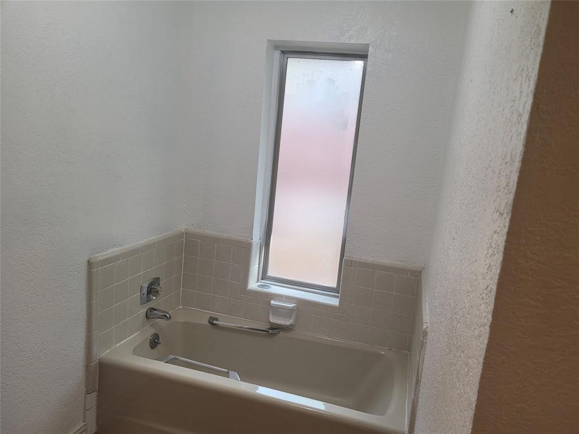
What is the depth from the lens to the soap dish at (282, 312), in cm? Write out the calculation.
Edges: (268, 314), (296, 314)
Real size across the view ≈ 16.5 cm
Size in the image = 296 − 268 = 28 px
Focal length ≈ 430 px
Depth = focal length × real size / size in the image = 430 × 16.5 / 28 = 253.4 cm
